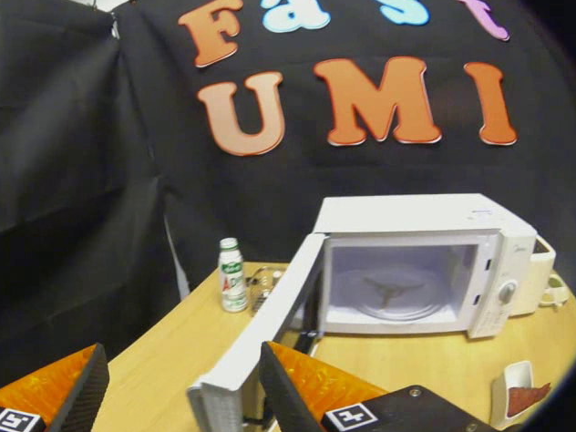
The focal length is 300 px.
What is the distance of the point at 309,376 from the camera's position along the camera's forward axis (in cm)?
10.9

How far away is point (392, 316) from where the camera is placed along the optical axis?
52.5cm

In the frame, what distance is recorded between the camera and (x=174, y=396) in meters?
0.371

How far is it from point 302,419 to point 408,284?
2.058ft

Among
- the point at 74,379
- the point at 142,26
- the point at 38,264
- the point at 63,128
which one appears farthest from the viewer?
the point at 142,26

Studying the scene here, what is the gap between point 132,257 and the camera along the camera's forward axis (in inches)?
35.17

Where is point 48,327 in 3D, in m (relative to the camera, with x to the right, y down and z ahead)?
(-0.617, 0.360, 0.560)

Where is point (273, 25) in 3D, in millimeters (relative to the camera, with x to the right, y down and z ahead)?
(25, -705, 799)

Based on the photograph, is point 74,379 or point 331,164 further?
point 331,164

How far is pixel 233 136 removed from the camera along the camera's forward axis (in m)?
0.956

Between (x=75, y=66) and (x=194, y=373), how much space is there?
3.530ft

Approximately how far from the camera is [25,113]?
53.0cm

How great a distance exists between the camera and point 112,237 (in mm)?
825

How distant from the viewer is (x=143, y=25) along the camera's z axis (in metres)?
0.867

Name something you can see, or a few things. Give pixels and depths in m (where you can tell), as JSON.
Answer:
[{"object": "tabletop", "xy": [407, 361], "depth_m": 0.440}, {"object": "small white dish", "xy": [503, 388]}, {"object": "bottle", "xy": [232, 274], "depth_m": 0.629}, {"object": "microwave door", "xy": [230, 397], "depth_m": 0.187}, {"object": "white appliance", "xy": [535, 279]}, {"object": "glass turntable", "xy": [394, 297]}]

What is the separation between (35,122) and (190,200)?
0.638 m

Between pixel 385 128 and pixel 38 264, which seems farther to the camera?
pixel 385 128

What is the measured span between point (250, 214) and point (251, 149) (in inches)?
9.98
